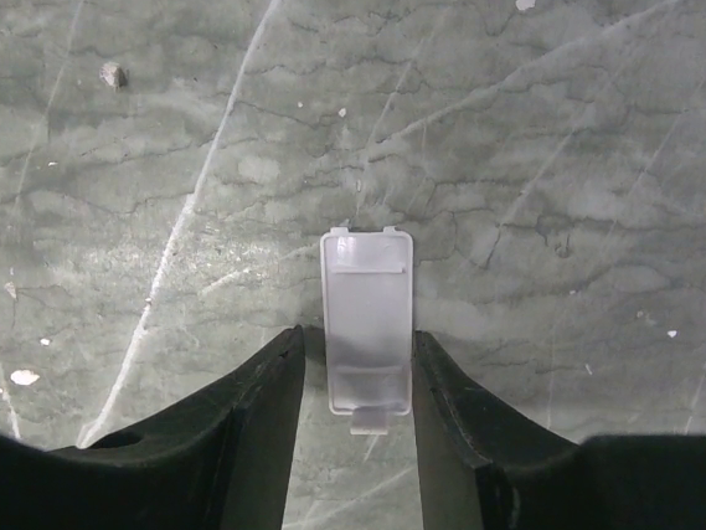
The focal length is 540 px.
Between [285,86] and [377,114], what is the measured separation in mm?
23

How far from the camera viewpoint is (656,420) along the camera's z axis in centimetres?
15.5

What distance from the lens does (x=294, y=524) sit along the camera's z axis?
0.177 metres

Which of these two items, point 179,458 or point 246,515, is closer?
point 179,458

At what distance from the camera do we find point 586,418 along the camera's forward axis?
6.15 inches

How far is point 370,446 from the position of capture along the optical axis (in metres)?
0.164

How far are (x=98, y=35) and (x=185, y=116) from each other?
26mm

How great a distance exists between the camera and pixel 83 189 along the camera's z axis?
0.468ft

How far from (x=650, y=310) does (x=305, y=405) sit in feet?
0.333

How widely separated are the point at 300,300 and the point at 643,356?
0.098m

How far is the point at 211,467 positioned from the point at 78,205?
0.332ft

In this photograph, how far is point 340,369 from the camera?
0.155 metres

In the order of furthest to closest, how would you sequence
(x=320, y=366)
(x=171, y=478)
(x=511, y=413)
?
1. (x=320, y=366)
2. (x=511, y=413)
3. (x=171, y=478)

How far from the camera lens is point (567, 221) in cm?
13.7

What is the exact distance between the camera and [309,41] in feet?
0.416

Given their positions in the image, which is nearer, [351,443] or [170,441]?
[170,441]

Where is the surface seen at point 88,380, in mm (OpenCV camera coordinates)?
(-79, 35, 163)

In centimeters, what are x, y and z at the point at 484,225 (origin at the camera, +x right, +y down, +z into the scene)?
(3.4, -1.0, 13.8)

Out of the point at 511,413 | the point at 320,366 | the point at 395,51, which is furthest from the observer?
the point at 320,366

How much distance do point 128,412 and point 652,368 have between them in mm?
156

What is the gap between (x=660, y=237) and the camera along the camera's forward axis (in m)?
0.136

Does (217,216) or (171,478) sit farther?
(217,216)

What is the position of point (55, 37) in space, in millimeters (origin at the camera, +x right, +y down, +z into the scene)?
(-70, -54, 130)
